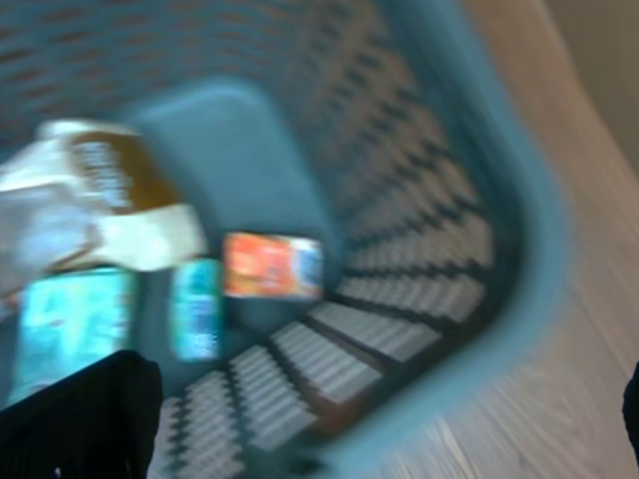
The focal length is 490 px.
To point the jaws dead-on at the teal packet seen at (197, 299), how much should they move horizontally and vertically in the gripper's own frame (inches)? 5.6 in to the left / 5.9 in down
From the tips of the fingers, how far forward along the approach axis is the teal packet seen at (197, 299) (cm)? 22.5 cm
